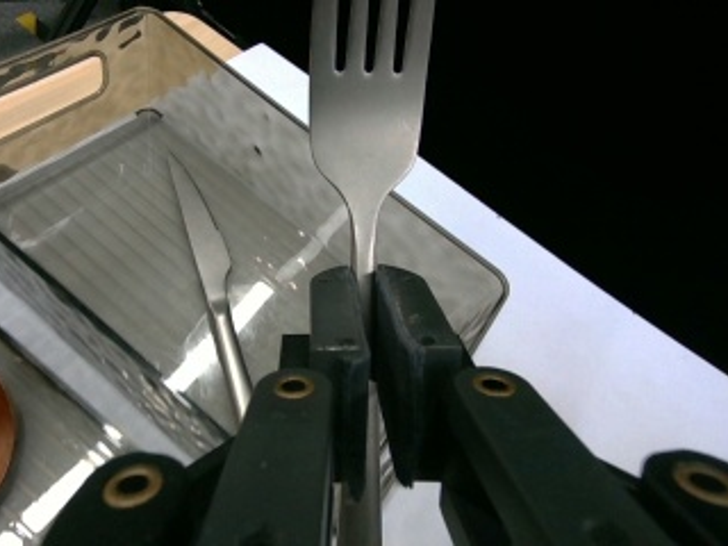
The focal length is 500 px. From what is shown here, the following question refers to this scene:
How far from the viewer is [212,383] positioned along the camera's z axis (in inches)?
10.03

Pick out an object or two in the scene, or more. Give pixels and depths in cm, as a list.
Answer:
- fork [369,103]: 9.1 cm

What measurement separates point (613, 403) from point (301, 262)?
22.8 centimetres

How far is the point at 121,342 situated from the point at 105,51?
19.1 cm

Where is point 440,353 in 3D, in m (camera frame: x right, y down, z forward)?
(0.011, 0.012, 0.074)

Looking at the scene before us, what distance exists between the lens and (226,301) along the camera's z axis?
28.1 cm

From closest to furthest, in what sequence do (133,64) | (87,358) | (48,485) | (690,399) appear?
(48,485)
(87,358)
(133,64)
(690,399)

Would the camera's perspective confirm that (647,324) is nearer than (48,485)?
No

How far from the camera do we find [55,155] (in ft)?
0.953

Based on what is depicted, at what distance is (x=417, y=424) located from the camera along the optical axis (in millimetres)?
74

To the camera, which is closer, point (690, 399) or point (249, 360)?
point (249, 360)

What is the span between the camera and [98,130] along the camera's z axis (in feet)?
1.011

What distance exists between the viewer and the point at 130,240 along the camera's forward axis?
28.3 centimetres

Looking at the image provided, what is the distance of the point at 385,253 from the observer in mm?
299

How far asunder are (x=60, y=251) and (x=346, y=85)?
24.4cm

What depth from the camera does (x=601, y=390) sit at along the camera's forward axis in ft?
1.134

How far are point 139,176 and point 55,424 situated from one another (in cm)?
16.0

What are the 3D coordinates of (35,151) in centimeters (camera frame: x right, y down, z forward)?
(-19.5, -7.2, 27.7)
